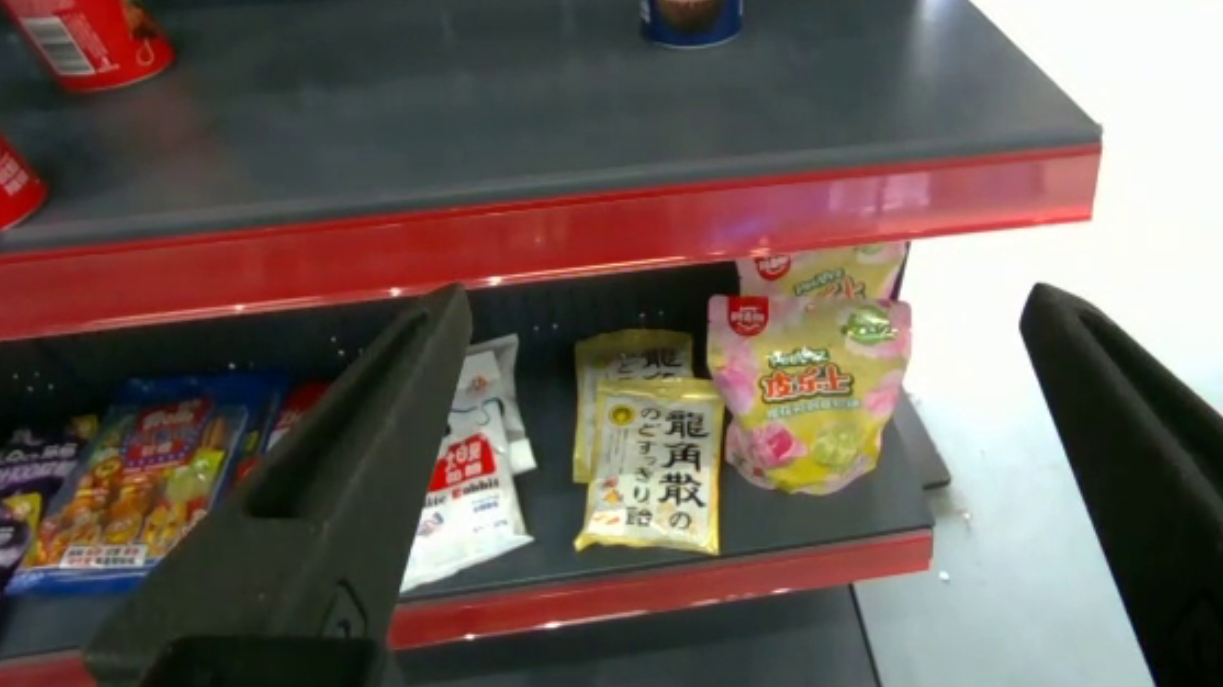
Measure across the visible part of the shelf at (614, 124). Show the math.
Physical size ~ 53.0 cm
Edges: (49, 179), (1052, 83)
Size in pixels = sqrt((1052 - 49)**2 + (179 - 83)**2) = 1008 px
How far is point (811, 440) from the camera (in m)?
0.673
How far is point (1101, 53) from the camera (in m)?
2.441
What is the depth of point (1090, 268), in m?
1.752
